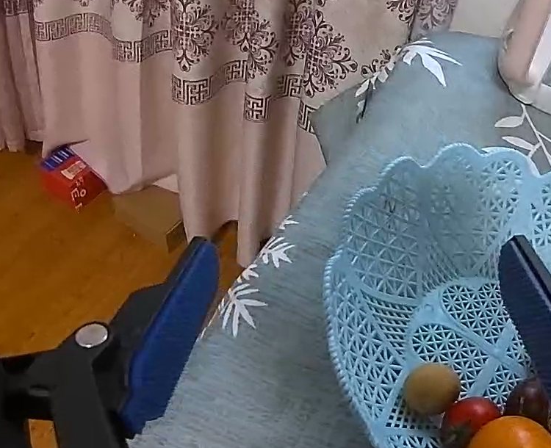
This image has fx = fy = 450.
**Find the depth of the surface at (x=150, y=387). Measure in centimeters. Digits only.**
8.0

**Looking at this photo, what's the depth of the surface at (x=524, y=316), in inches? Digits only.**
3.8

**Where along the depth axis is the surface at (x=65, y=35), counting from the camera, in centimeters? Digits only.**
96.3

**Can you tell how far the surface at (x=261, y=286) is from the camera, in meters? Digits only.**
0.247

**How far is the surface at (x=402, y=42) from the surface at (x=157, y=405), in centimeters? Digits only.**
63.2

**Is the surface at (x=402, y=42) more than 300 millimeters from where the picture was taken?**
Yes.

